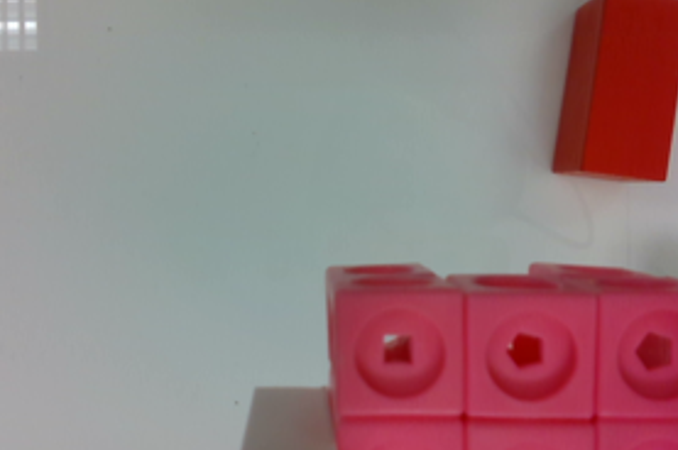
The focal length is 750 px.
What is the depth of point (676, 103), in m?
0.245
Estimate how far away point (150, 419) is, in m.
0.278
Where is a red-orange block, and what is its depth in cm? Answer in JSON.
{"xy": [618, 125], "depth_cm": 24.5}
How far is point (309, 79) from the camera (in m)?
0.272
